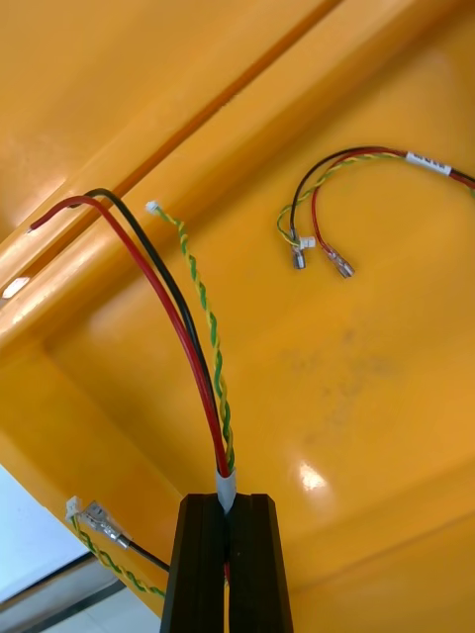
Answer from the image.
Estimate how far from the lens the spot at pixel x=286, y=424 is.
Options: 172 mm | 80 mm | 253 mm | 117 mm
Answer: 253 mm
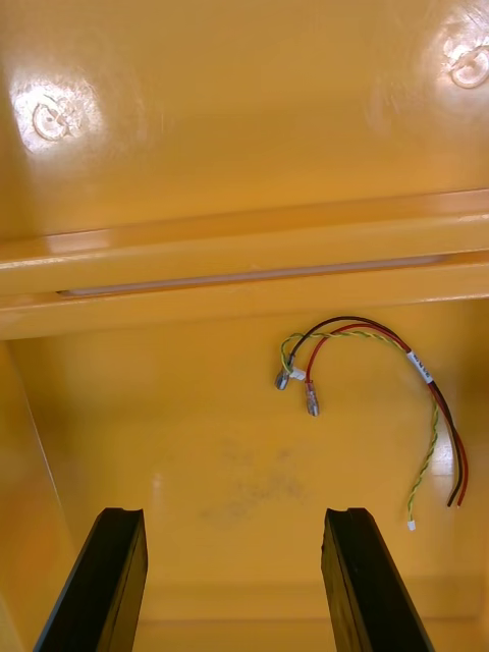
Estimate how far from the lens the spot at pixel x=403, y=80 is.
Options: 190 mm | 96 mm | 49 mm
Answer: 190 mm
